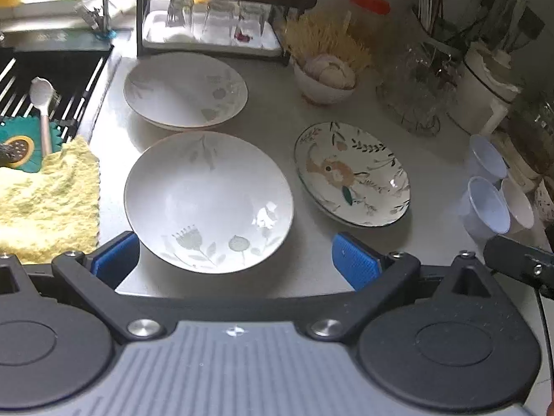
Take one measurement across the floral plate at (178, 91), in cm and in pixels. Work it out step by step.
Actual span ≈ 18.5 cm
Opposite edges: (124, 91), (247, 91)
Apparent span = 247 - 124 = 123 px
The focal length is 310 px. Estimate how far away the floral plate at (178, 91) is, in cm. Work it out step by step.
Depth = focal length * actual span / apparent span = 310 * 18.5 / 123 = 46.6 cm
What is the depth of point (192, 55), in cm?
50.6
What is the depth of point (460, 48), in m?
0.61
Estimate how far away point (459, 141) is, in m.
0.58
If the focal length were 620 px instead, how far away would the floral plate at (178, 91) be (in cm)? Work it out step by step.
Depth = focal length * actual span / apparent span = 620 * 18.5 / 123 = 93.3 cm
